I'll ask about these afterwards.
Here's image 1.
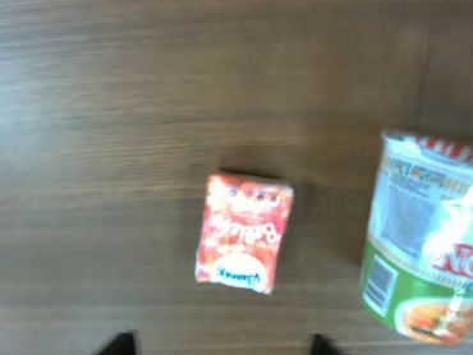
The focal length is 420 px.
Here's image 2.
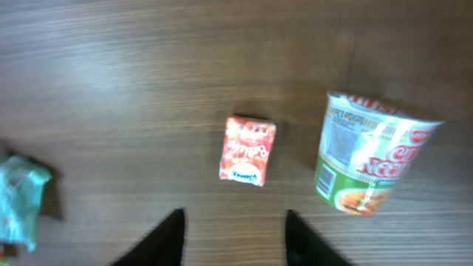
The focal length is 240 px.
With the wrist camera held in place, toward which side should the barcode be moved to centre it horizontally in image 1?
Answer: Left
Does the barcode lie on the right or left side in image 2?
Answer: Right
